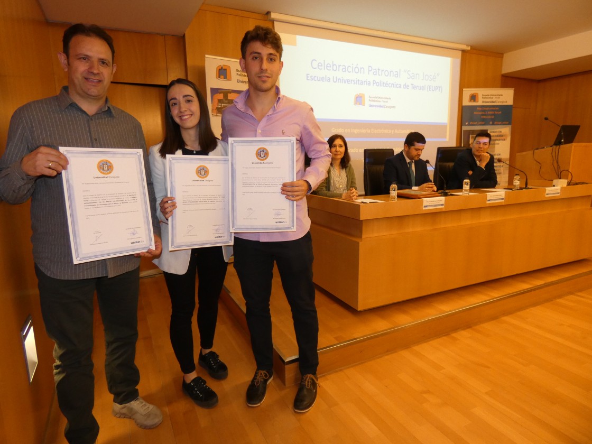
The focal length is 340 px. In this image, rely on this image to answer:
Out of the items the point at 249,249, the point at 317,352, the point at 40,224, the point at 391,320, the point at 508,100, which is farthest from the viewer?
the point at 508,100

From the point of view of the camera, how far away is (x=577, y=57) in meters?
5.11

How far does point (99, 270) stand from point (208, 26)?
3553mm

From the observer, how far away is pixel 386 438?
1520mm

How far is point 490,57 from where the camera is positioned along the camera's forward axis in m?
5.83

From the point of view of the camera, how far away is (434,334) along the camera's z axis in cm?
237

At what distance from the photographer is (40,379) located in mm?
1528

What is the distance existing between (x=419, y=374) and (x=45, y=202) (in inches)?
78.8

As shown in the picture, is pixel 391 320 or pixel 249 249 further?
pixel 391 320

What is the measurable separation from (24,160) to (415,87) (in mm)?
5277

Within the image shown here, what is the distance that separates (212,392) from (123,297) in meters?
0.71

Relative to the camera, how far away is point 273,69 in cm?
142

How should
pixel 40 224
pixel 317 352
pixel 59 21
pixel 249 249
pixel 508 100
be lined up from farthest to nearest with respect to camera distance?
pixel 508 100, pixel 59 21, pixel 317 352, pixel 249 249, pixel 40 224

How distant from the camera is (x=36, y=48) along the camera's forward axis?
7.91ft

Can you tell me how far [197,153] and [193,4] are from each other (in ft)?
6.80

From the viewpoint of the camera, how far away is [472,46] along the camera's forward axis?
5570 mm

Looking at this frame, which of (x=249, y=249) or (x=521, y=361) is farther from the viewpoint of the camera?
(x=521, y=361)

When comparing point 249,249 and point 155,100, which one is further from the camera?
point 155,100

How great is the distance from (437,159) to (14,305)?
166 inches

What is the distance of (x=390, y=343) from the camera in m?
2.18

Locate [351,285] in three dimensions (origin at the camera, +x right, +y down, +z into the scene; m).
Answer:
(0.38, 0.43, 2.34)

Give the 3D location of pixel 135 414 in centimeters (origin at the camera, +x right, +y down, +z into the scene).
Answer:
(-75, 90, 159)

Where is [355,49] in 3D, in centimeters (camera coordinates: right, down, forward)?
(82, -238, 470)
